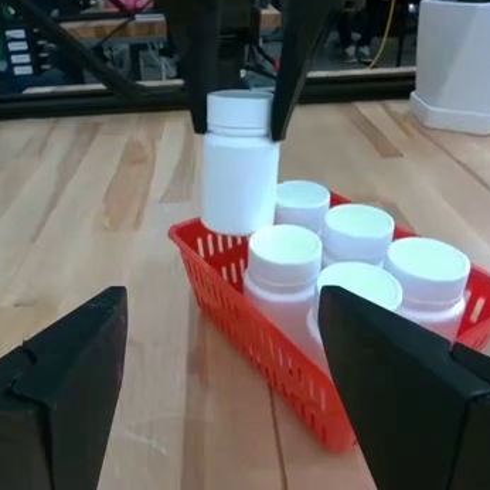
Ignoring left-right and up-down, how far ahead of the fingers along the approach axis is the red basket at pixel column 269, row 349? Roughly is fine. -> 9 cm from the fingertips.
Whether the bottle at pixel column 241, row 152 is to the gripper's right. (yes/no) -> Yes.
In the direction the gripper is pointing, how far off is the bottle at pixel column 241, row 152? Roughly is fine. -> 13 cm along the approach axis.
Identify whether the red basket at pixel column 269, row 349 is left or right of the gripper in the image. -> Going by the photo, right.
